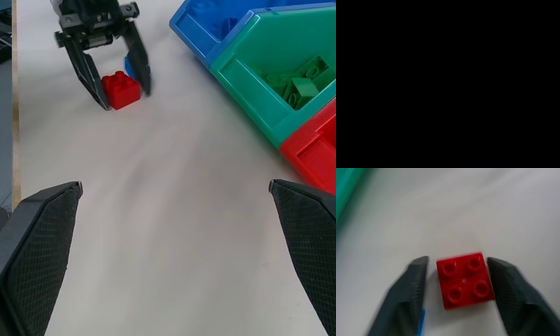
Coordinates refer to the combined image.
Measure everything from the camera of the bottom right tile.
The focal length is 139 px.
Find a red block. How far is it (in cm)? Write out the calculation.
Location: (465, 280)
Edges: (459, 255), (469, 305)
Apparent size = √((469 − 459)² + (305 − 255)²) = 51 px
Actual size ≈ 3.3 cm
Depth = focal length × actual size / apparent size = 139 × 3.3 / 51 = 9.0 cm
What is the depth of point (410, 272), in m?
0.080
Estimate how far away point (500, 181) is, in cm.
13.7
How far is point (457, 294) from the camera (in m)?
0.091
